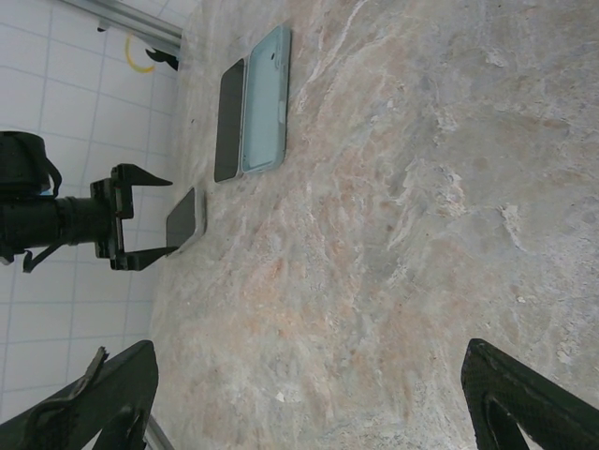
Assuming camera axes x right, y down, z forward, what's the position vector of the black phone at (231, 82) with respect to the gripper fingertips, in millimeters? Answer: (-92, -214, 363)
